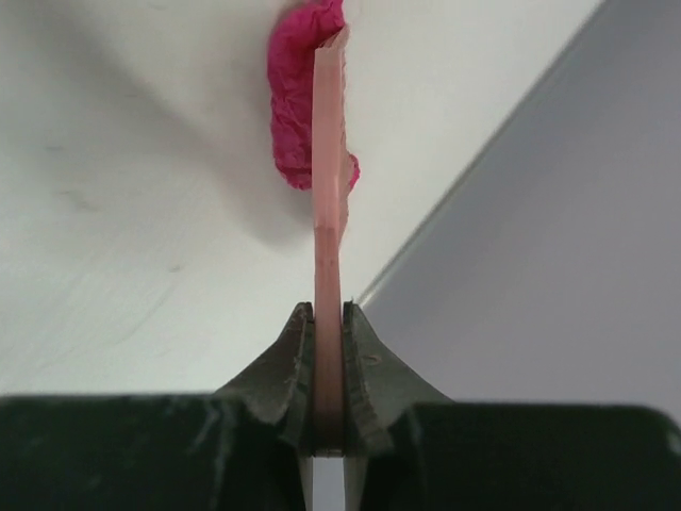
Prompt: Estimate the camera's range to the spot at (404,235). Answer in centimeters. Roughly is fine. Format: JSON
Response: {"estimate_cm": 35}

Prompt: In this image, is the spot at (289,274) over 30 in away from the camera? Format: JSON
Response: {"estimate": false}

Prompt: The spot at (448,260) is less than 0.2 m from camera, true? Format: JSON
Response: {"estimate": false}

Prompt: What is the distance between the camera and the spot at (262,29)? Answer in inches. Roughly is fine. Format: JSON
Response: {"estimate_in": 8}

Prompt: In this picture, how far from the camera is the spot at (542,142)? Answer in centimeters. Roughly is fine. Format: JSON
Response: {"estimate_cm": 37}

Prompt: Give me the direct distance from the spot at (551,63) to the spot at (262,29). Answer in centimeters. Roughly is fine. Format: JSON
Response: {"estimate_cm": 24}

